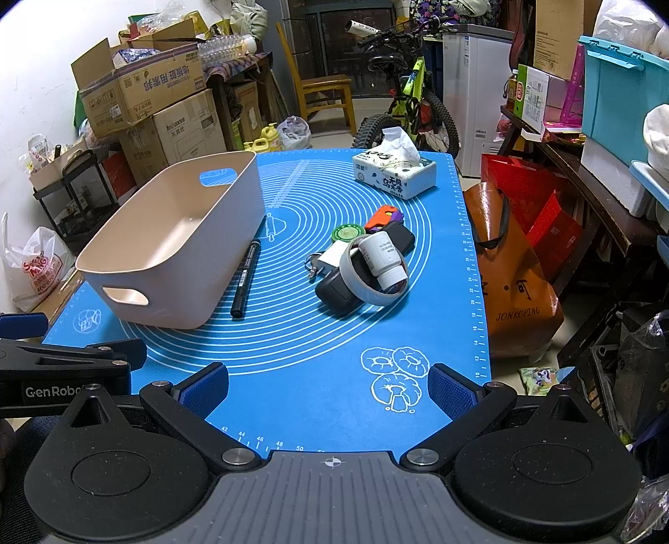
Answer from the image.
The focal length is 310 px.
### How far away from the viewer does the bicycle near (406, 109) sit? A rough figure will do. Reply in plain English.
Seen from the camera, the bicycle near (406, 109) lies at a depth of 97 centimetres.

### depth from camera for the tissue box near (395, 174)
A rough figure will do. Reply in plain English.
From the viewpoint of this photo, the tissue box near (395, 174) is 49 centimetres away.

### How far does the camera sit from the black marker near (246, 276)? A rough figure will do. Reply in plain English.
The z-distance from the camera to the black marker near (246, 276) is 40 centimetres.

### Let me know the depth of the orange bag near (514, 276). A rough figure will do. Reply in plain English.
The photo places the orange bag near (514, 276) at a depth of 66 centimetres.

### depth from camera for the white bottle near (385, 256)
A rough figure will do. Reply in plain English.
The z-distance from the camera to the white bottle near (385, 256) is 34 centimetres.

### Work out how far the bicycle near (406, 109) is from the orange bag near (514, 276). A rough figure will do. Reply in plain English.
The actual distance between the bicycle near (406, 109) and the orange bag near (514, 276) is close to 72 centimetres.

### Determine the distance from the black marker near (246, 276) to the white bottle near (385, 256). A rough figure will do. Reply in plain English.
The 3D distance between the black marker near (246, 276) and the white bottle near (385, 256) comes to 18 centimetres.

